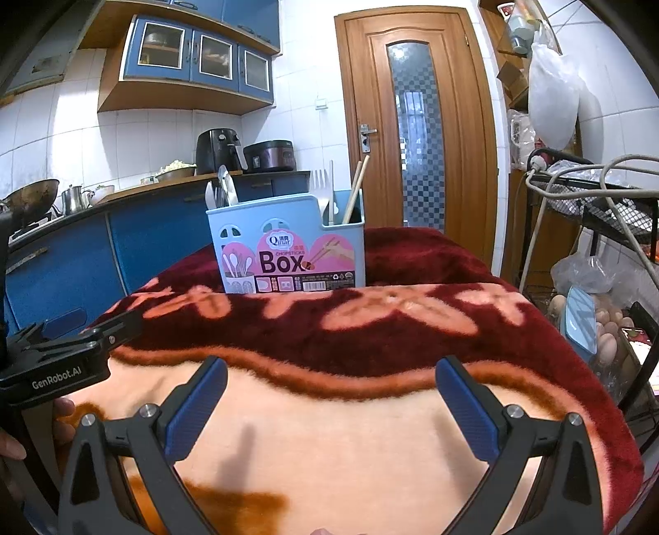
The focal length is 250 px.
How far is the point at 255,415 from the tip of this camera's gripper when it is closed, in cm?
6.3

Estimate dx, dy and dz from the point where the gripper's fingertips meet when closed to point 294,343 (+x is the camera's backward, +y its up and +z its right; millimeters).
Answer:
(-72, -10, -30)

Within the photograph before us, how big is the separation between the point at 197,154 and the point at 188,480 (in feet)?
4.56

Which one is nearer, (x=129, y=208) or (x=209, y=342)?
(x=209, y=342)

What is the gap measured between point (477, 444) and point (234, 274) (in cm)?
30.4

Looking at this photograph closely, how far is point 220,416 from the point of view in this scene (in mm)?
133

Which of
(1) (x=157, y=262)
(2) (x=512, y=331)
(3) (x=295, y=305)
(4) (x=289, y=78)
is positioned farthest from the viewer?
(4) (x=289, y=78)

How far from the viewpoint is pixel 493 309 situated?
0.21m

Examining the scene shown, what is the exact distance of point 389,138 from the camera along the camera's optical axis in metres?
1.25

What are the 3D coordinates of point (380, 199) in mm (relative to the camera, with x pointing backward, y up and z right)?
(-1419, 510, 300)

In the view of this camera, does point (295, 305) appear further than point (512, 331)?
Yes

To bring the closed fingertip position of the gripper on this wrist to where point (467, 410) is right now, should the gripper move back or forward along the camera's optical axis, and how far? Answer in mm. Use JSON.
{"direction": "back", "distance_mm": 53}

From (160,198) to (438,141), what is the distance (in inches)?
53.79

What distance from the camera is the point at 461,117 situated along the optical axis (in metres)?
1.02

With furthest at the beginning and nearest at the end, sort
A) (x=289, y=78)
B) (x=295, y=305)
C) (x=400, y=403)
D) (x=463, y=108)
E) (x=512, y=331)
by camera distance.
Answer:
(x=289, y=78) > (x=463, y=108) > (x=295, y=305) > (x=512, y=331) > (x=400, y=403)

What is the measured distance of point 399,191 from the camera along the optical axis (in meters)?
1.36

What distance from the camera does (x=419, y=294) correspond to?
0.26 m

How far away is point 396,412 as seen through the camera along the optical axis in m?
0.13

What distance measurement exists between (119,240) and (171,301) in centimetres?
47.5

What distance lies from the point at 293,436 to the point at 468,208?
1.47 meters

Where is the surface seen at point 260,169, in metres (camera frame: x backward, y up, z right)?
(-1.311, 0.673, -0.402)

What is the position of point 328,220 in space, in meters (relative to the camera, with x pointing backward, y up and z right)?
(-0.317, 0.084, -0.002)

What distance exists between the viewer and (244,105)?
1.27m

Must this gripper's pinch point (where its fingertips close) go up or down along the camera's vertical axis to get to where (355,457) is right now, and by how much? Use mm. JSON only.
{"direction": "down", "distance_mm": 49}

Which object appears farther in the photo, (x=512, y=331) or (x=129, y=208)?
(x=129, y=208)

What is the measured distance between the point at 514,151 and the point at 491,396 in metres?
1.31

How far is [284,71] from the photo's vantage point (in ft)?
4.03
